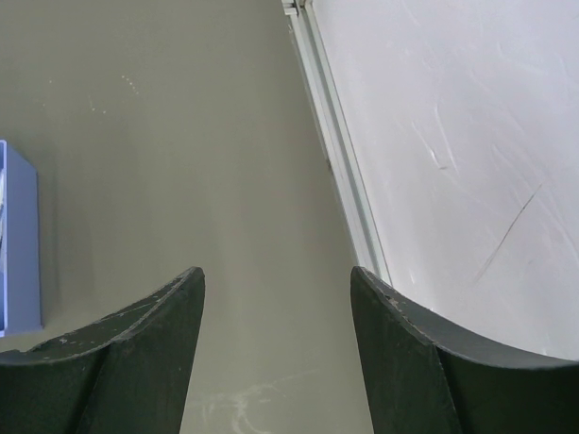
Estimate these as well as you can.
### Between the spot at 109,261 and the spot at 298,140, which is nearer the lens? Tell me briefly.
Pretty sure it's the spot at 109,261.

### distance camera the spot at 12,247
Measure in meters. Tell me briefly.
Its depth is about 0.311 meters.

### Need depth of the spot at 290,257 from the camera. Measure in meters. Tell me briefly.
Estimated at 0.418 meters.

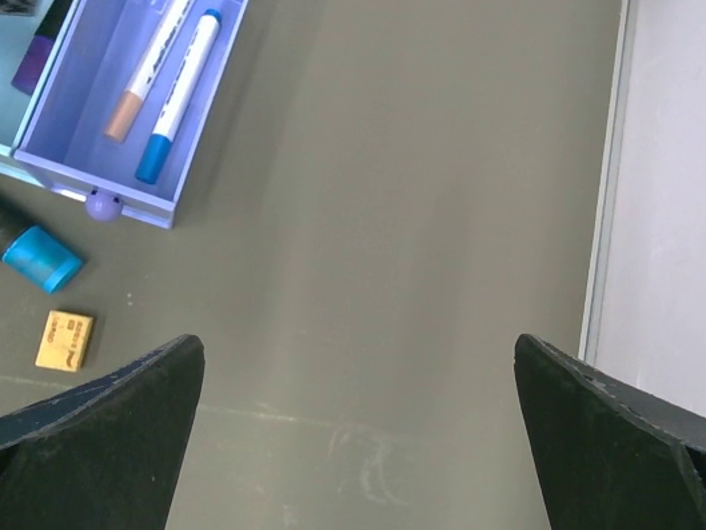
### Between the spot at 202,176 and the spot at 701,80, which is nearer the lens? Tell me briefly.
Pretty sure it's the spot at 202,176.

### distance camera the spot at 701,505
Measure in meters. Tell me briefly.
Its depth is about 0.065 meters.

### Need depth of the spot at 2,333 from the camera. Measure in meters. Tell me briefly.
Estimated at 0.307 meters.

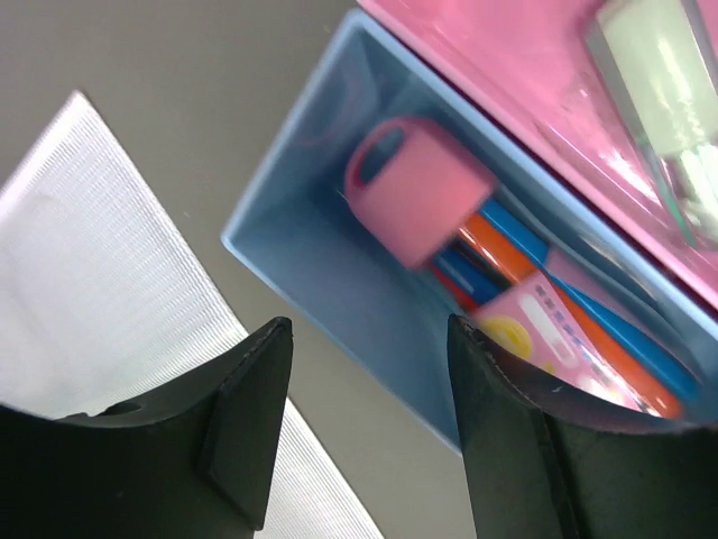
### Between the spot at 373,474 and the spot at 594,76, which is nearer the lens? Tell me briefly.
Pretty sure it's the spot at 594,76.

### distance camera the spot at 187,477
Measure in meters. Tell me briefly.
Its depth is about 0.067 meters.

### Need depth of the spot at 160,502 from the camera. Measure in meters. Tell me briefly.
Estimated at 0.062 meters.

